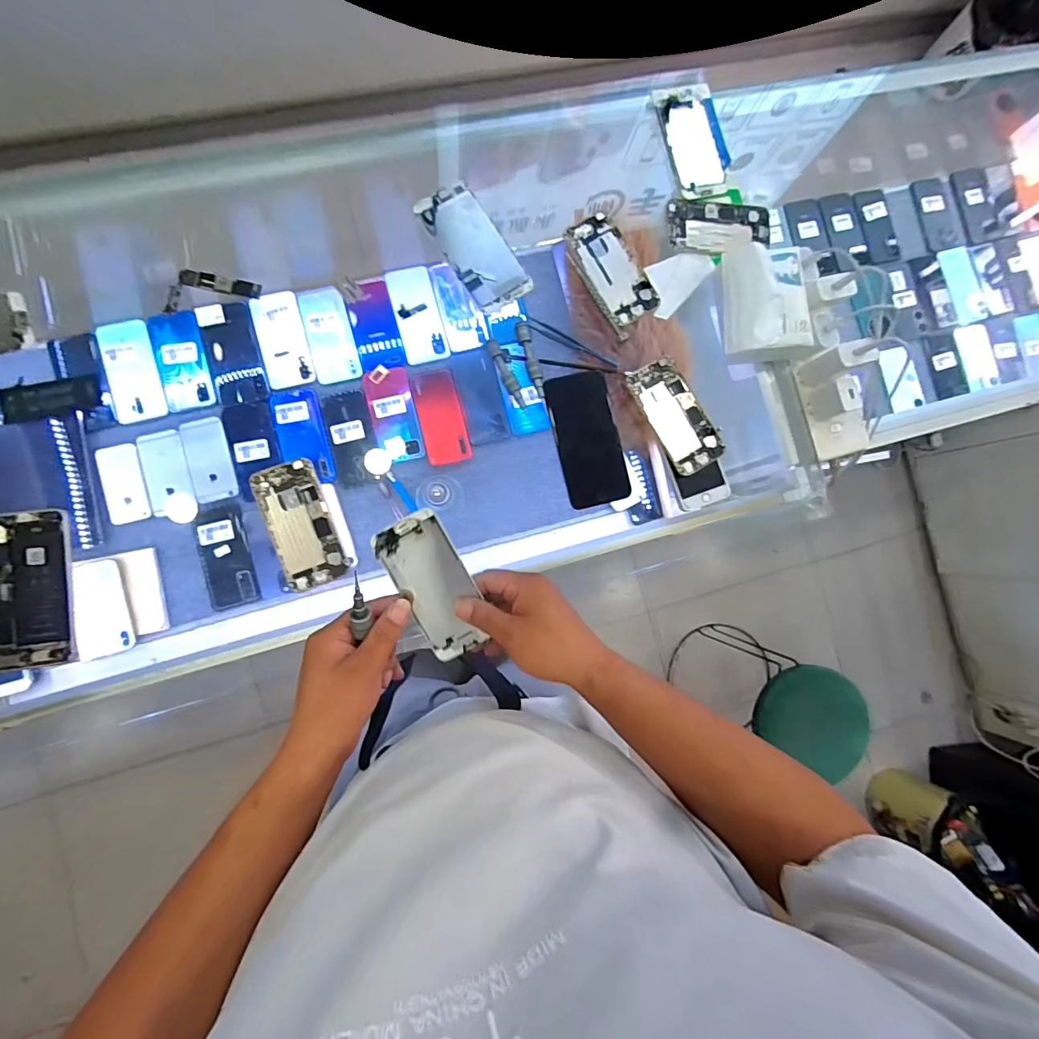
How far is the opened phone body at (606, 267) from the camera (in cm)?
56.7
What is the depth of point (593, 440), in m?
0.545
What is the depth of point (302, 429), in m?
0.770
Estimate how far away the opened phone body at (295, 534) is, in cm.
50.8
